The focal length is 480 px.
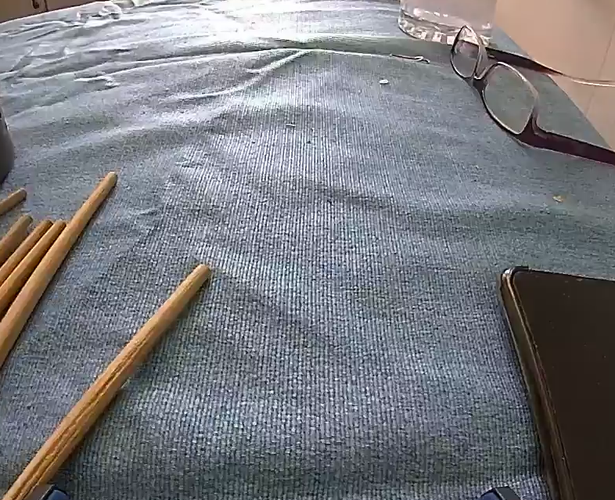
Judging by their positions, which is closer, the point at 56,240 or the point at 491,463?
the point at 491,463

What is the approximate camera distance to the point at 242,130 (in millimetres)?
226

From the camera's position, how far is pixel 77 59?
1.015ft

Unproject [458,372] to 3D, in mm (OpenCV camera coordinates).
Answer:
(45, 35, 133)

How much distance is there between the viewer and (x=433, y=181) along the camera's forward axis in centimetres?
20.2

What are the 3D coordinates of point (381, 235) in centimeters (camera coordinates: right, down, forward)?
(2.7, -0.6, 17.4)

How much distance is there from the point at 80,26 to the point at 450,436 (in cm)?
44.7

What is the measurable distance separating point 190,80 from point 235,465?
0.748ft

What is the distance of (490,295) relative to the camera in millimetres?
156

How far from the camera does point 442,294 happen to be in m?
0.155

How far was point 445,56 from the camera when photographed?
32.6 centimetres

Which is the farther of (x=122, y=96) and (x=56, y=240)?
(x=122, y=96)

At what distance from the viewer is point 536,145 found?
23.8cm

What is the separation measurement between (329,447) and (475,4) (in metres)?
0.362

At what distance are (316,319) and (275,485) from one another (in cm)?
5.3

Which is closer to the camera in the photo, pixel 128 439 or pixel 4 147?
pixel 128 439

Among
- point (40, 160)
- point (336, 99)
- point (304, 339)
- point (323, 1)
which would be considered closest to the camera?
point (304, 339)

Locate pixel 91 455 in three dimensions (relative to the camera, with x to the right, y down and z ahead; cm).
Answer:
(-5.6, 5.2, 10.8)

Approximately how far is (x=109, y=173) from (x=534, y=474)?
7.66 inches

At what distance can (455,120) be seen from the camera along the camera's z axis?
0.825 ft

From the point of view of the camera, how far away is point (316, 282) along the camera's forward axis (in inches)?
6.11

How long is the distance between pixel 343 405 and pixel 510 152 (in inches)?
6.68

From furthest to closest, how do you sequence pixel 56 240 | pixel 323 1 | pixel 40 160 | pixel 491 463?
pixel 323 1 > pixel 40 160 > pixel 56 240 > pixel 491 463
